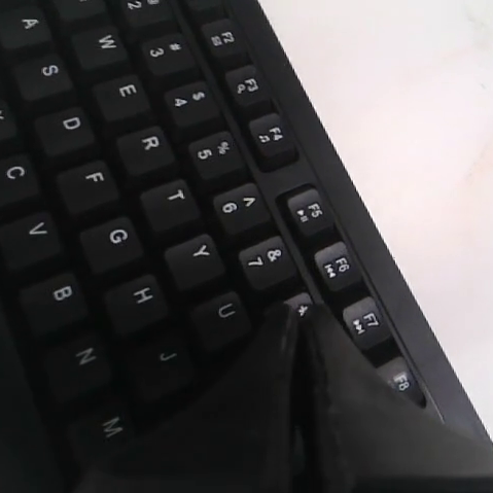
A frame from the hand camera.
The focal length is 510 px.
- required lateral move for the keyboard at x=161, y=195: left
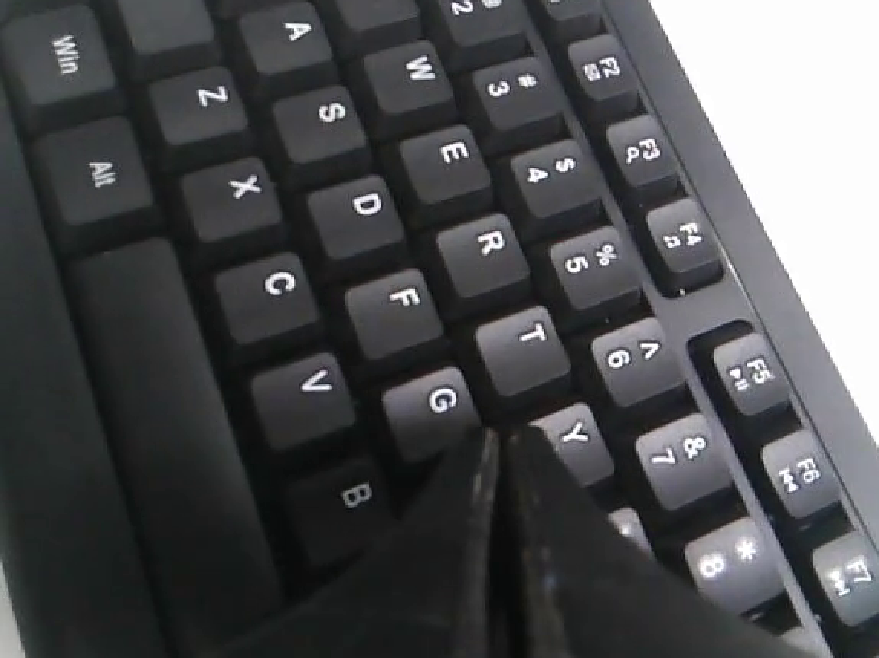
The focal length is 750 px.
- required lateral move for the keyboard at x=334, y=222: left
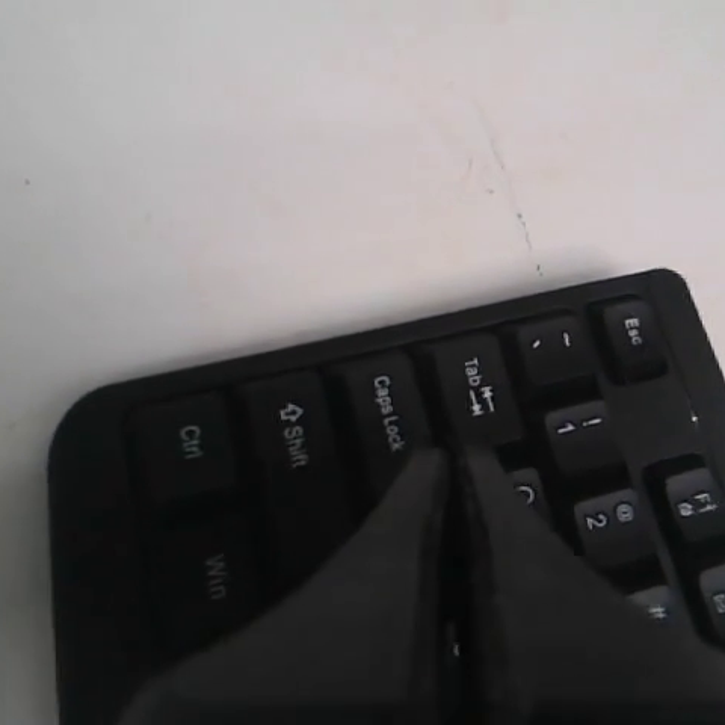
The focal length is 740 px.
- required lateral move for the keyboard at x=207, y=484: left
